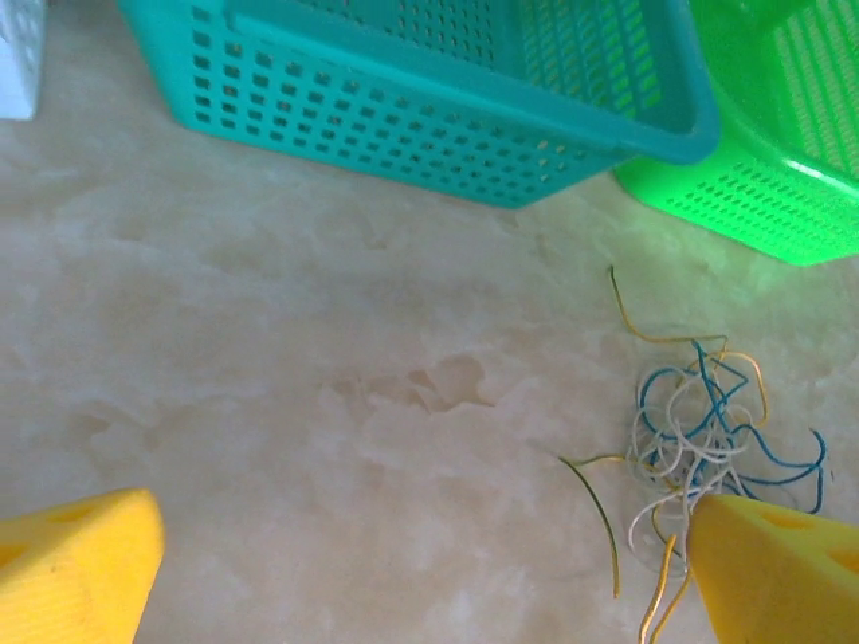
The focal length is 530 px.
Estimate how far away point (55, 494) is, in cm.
17.8
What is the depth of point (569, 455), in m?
0.262
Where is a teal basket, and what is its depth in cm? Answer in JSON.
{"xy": [404, 109], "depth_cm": 20.6}
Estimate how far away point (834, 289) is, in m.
0.413
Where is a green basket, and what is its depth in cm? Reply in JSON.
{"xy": [779, 176], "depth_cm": 29.2}
